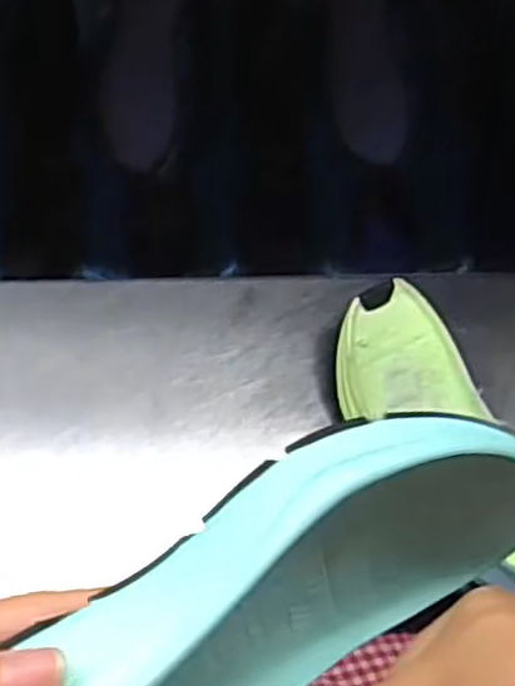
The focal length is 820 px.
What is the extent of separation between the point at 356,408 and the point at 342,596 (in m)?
0.300

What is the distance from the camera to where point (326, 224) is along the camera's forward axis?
73.6 cm

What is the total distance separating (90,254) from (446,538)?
1.550ft

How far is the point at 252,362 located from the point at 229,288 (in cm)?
5.9

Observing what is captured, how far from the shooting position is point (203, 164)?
28.80 inches

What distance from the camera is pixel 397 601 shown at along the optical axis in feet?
0.936

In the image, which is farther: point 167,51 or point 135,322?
point 167,51

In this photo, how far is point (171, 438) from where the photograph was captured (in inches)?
21.96

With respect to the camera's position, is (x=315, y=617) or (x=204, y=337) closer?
(x=315, y=617)

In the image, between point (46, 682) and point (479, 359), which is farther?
point (479, 359)

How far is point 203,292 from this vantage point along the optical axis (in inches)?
24.05

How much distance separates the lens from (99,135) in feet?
2.306

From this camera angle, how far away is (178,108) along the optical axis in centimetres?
71.6

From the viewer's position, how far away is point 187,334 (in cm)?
59.2

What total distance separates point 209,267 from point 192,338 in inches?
4.69

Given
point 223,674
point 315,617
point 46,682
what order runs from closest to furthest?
1. point 46,682
2. point 223,674
3. point 315,617

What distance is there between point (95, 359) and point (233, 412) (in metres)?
0.103

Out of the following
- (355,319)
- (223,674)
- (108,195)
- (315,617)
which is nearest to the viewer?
(223,674)

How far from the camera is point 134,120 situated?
0.705 meters

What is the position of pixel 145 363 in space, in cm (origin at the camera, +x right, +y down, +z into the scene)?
(-7.8, 1.5, 57.1)

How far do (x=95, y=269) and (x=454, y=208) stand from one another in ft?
1.224

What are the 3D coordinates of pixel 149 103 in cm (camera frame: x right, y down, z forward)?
(-9.1, -19.6, 70.8)

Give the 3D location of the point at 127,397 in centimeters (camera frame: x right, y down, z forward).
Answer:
(-8.9, 3.7, 55.8)
